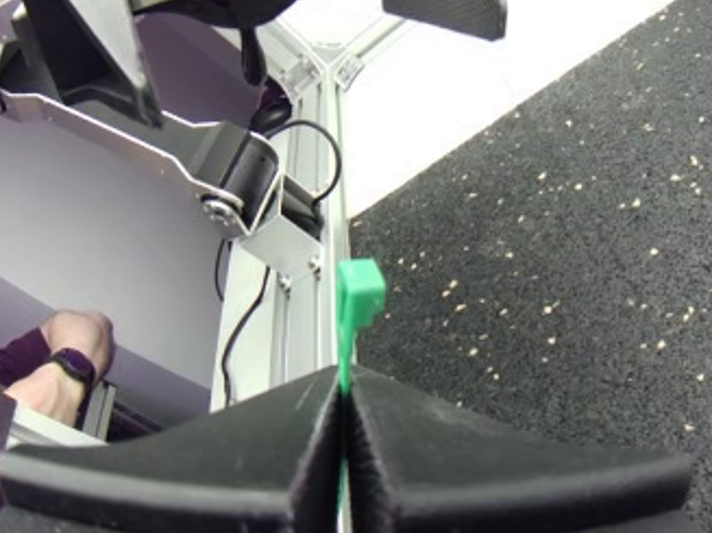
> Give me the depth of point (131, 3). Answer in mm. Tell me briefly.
Looking through the camera, point (131, 3) is about 130 mm away.
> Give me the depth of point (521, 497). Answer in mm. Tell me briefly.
Looking through the camera, point (521, 497) is about 39 mm away.
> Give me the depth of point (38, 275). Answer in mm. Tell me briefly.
Looking through the camera, point (38, 275) is about 1300 mm away.
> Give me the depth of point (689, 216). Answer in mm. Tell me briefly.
Looking through the camera, point (689, 216) is about 249 mm away.
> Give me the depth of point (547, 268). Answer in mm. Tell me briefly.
Looking through the camera, point (547, 268) is about 310 mm away.
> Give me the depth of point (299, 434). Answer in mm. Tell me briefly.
Looking through the camera, point (299, 434) is about 63 mm away.
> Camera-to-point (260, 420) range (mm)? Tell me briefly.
The scene depth at point (260, 420) is 66 mm.
